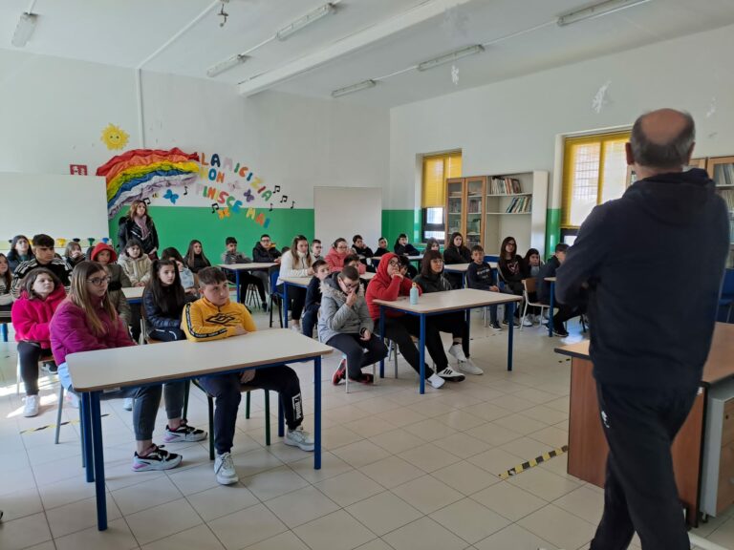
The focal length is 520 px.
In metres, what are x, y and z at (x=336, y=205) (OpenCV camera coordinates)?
(-0.58, -1.34, 9.99)

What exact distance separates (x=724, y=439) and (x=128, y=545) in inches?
99.5

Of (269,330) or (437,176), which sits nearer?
(269,330)

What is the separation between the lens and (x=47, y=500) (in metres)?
2.46

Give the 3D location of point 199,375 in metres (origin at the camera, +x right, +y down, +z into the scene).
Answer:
(-0.75, 0.45, 2.32)

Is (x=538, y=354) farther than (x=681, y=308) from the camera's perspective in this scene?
Yes

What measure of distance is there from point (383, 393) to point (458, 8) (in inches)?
152

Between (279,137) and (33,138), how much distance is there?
3845 mm

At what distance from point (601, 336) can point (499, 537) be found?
4.10ft

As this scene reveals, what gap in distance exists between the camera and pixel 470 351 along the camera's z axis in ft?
17.3

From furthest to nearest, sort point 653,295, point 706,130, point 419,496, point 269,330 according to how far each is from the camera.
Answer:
point 706,130, point 269,330, point 419,496, point 653,295

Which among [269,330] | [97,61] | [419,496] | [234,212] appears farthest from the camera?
[234,212]

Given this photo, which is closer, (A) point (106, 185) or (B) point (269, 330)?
(B) point (269, 330)

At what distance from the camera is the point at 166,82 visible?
8188 mm

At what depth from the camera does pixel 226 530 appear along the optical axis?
224 centimetres

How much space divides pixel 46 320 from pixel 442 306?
2.89m

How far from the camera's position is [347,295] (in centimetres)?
407

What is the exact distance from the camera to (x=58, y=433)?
3127mm

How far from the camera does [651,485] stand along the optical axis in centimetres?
137

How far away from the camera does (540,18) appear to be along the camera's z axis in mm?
5809

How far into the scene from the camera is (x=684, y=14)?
5.68m

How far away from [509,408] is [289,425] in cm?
164

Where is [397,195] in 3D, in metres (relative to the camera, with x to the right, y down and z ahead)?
(0.64, -1.70, 10.96)
